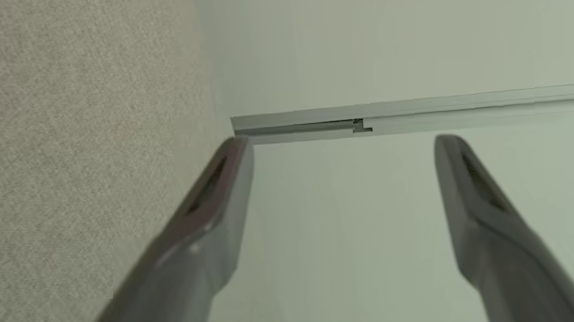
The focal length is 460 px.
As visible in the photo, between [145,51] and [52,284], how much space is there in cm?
14.1

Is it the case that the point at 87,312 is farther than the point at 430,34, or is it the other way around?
the point at 430,34

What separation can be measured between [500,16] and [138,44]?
45.6 centimetres

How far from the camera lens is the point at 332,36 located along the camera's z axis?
60.6 cm

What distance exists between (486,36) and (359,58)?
0.556 feet

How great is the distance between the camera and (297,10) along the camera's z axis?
0.593 metres

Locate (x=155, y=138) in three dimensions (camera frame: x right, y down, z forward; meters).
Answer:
(-0.077, -0.014, 0.294)

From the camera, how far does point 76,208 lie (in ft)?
0.734

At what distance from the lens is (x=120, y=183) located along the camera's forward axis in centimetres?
25.6

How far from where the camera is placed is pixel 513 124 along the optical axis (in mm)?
640

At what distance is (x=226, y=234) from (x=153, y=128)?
21.4 cm

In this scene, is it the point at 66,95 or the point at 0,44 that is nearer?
the point at 0,44

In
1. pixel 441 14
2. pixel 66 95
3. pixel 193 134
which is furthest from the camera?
pixel 441 14

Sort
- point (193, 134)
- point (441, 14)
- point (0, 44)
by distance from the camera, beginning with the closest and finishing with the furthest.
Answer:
point (0, 44) → point (193, 134) → point (441, 14)

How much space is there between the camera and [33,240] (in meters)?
0.199

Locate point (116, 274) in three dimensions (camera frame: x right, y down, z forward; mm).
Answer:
(-81, 54, 250)

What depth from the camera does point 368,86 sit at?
2.119ft

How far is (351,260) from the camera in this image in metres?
0.853

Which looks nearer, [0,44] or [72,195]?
[0,44]

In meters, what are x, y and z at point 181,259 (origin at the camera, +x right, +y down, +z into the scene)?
(-0.017, 0.016, 0.084)

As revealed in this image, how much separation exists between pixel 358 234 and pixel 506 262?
759 mm

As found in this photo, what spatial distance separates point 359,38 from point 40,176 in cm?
47.3

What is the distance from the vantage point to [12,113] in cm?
18.8
